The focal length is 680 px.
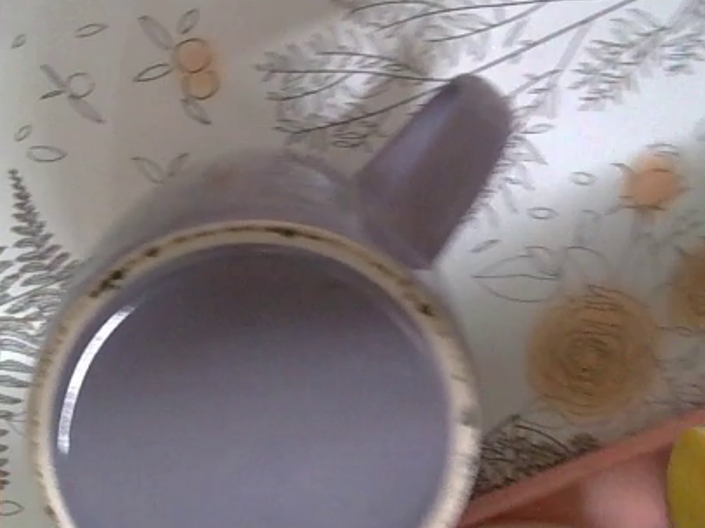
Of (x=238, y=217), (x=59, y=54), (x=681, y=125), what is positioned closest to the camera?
(x=238, y=217)

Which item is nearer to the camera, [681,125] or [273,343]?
[273,343]

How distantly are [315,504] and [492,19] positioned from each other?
5.39 inches

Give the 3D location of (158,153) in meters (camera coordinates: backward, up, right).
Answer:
(-0.183, 0.031, -0.054)

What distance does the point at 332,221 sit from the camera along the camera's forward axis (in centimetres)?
10.5

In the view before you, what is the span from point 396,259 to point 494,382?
0.114m

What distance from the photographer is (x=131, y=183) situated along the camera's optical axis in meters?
0.184

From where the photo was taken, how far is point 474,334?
205 millimetres

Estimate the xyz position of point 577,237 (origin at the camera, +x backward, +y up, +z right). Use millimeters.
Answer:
(-202, 8, 66)

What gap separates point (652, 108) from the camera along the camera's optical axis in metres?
0.196

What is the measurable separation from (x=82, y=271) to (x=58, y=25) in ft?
0.222

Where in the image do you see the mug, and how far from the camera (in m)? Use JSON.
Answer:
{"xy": [259, 442], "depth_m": 0.110}

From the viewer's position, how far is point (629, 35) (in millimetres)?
191

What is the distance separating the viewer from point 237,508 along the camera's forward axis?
11.2cm

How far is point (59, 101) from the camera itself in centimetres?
17.7

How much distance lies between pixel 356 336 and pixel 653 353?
140 mm

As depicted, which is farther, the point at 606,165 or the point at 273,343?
the point at 606,165

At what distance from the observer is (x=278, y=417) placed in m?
0.109
